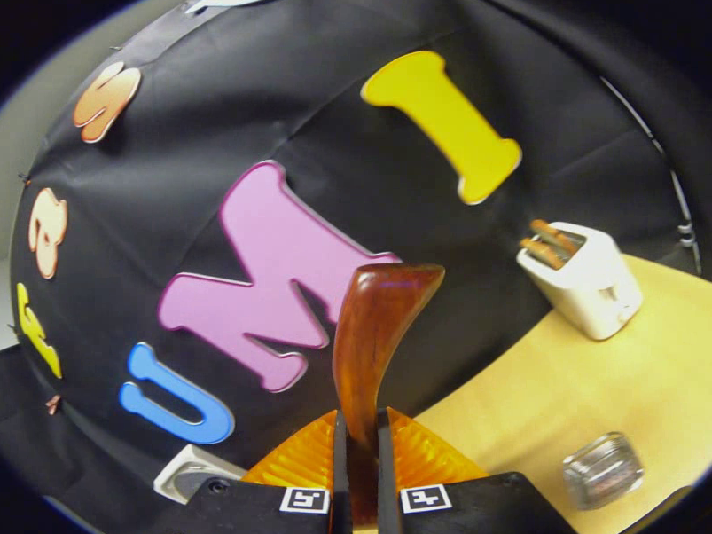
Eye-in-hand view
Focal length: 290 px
> Any idea how far point <464, 150> is from the wooden spoon @ <373, 342>? (in centimetres) A rough figure will do. Spell it out.
Forty-three centimetres
> Give me the direct distance from the chopstick holder @ <585, 282> to point <496, 337>. (in centimetres) A rough figure will do. Spell it out.
Twenty-seven centimetres
> Relative to the wooden spoon @ <373, 342>, how far back does the chopstick holder @ <585, 282> sit? (in centimetres) A rough figure will do. Spell it out.
Twenty-one centimetres
> From where the camera is, is point <293, 230> the more distant one compared to point <396, 458>? Reply YES or NO.
YES
> Tell me the distance from the viewpoint to point <464, 150>. (in centimetres) A rough figure will do. Spell it out.
Forty-one centimetres
> Between point <223, 225> and point <390, 336>, which is nearer the lens?
Point <390, 336>
> Where along the depth axis is point <496, 337>, counting from the camera? (in centimetres) A rough figure will do. Spell it out.
Fifty-three centimetres
